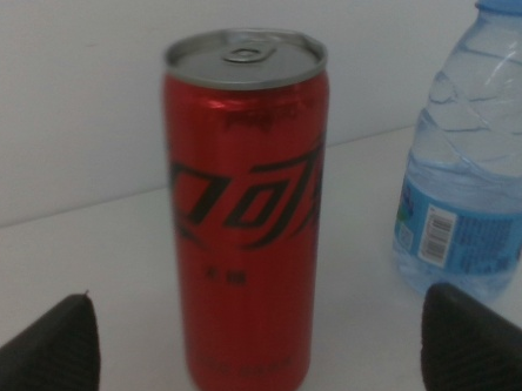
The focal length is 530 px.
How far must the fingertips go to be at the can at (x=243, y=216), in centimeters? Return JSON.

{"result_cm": 5.2}

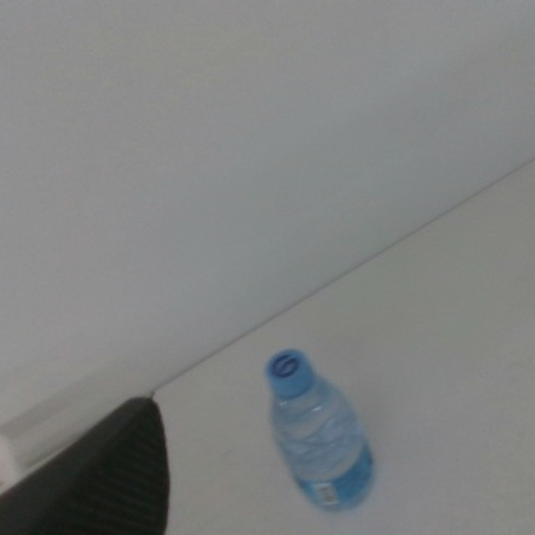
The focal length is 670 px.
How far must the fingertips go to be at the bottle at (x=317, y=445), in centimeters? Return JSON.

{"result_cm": 38.0}

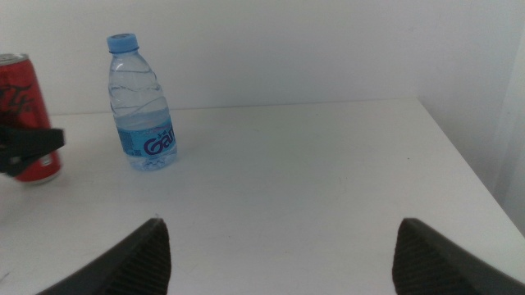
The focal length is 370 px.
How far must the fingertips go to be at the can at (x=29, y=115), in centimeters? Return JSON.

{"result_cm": 41.7}

